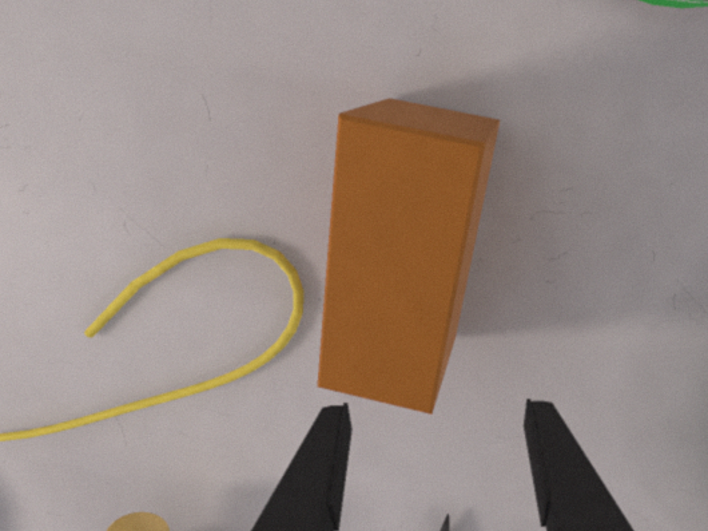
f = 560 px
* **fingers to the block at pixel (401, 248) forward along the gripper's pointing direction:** 5 cm.
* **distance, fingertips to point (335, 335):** 6 cm.
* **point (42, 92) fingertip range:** 18 cm.
